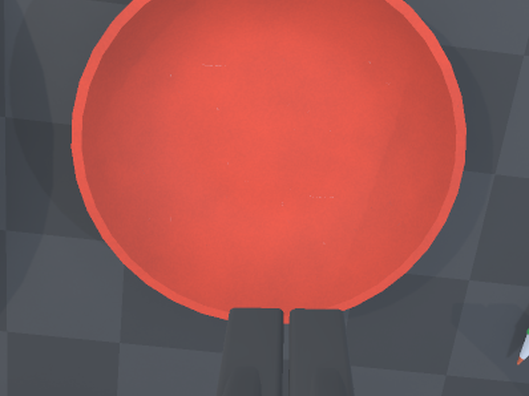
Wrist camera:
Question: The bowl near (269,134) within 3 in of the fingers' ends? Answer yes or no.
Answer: No

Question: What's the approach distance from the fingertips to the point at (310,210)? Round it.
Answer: 4 in

